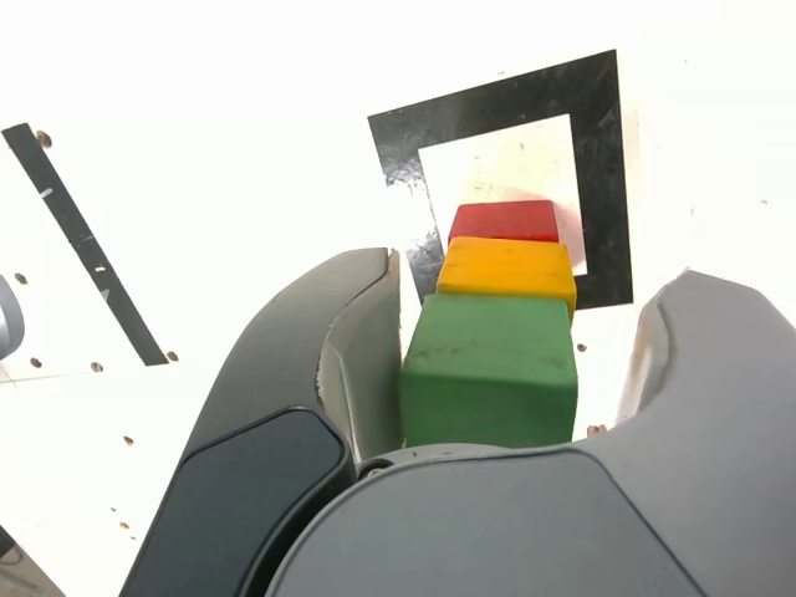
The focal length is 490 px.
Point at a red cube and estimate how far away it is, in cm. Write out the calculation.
Pixel: (503, 222)
Endpoints: (454, 220), (556, 220)
Size in pixels = 556 - 454 = 102 px
Physical size: about 4.0 cm
Depth = focal length * physical size / size in pixels = 490 * 4.0 / 102 = 19.2 cm
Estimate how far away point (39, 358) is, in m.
0.329
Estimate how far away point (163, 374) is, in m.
0.310
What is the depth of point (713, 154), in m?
0.183
